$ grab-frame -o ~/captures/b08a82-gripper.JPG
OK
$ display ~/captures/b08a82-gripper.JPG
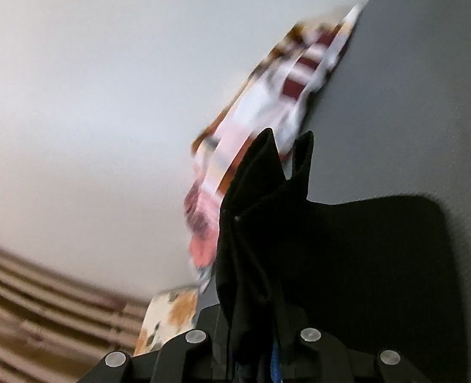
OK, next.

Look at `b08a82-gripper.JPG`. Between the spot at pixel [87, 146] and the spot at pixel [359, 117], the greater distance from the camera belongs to the spot at pixel [87, 146].
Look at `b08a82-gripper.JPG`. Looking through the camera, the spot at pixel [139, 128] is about 71.6 cm away.
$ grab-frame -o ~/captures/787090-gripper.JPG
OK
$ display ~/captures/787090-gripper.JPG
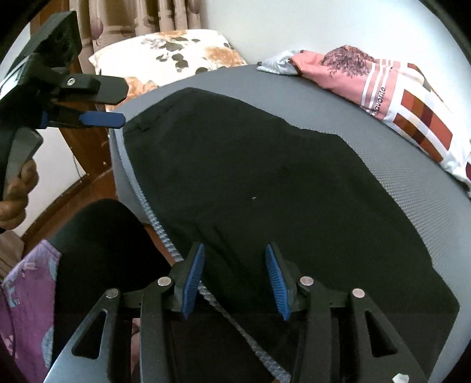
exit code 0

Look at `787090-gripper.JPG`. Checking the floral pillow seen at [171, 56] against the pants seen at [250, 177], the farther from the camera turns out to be the floral pillow.
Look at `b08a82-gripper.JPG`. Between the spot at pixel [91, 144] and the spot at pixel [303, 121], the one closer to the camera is the spot at pixel [303, 121].
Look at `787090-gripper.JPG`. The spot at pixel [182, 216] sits 15.5 cm from the camera.
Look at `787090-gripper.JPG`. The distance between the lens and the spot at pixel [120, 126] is 16.5 cm.
